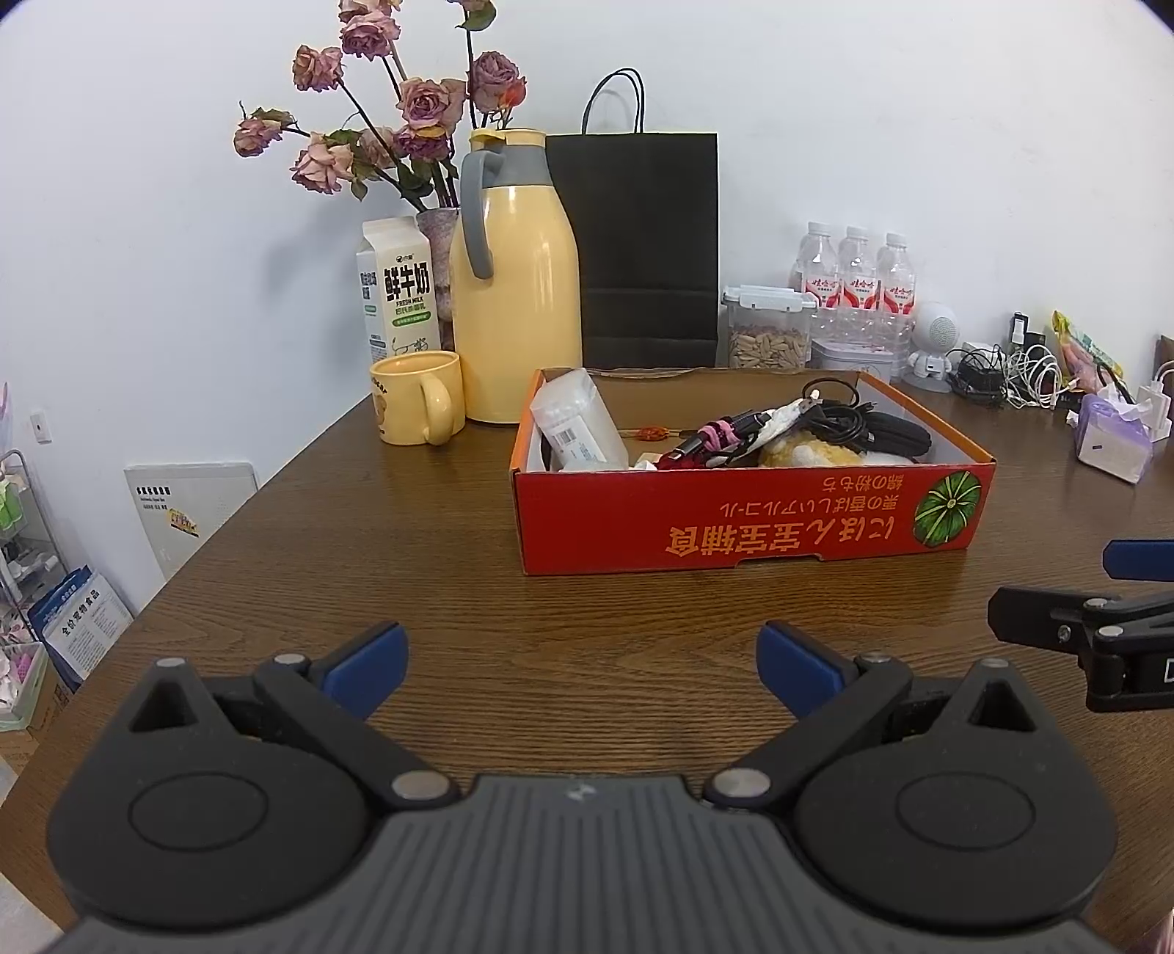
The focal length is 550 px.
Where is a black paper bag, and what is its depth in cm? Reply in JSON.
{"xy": [637, 194], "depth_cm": 59.3}
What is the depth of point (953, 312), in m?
0.661
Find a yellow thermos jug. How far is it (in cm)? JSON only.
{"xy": [515, 256], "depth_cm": 49.9}
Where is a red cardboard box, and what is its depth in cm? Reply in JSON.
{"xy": [617, 521], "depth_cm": 31.5}
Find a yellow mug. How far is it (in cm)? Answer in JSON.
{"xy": [417, 392], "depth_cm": 50.9}
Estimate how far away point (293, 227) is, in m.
0.722
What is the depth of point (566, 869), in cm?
4.5
